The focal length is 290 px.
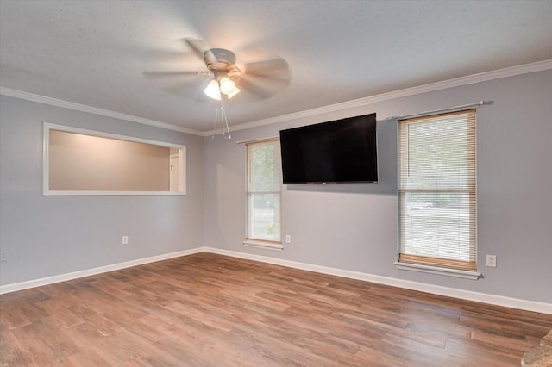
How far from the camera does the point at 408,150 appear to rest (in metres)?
3.40

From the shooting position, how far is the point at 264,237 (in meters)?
4.74

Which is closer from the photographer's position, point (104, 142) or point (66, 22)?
point (66, 22)

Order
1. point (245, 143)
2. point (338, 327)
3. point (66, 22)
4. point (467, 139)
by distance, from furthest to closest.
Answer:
point (245, 143)
point (467, 139)
point (338, 327)
point (66, 22)

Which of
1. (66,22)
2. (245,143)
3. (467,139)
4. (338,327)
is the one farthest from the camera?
(245,143)

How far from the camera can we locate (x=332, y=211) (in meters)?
3.96

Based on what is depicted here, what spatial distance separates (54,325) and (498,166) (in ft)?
14.3

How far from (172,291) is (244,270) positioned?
115 cm

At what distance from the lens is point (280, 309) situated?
2.78 metres

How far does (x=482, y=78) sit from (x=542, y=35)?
75 cm

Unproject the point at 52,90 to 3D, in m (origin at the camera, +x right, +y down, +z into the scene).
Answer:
(-2.60, -1.08, 3.31)

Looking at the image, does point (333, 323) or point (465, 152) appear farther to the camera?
point (465, 152)

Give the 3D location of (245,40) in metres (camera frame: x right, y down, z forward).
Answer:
(-0.24, -1.11, 2.22)

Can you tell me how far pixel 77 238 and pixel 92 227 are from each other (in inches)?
8.8

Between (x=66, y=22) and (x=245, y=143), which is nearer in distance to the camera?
(x=66, y=22)

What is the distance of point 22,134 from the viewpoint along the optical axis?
3412 millimetres

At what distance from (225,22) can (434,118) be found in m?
2.53

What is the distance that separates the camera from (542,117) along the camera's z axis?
2.67m

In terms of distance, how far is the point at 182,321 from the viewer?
2.53 m

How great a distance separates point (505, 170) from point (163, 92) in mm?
3775

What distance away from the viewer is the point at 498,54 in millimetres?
2490

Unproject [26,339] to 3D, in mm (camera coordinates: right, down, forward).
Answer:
(-1955, 1219, 2234)

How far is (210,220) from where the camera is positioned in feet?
17.9
